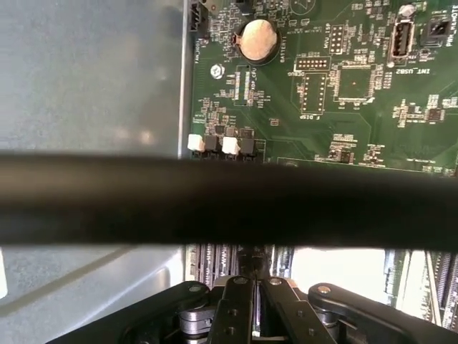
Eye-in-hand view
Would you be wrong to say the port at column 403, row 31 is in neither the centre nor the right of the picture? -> yes
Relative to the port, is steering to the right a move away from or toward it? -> toward
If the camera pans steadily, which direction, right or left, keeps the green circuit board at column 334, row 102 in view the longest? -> right
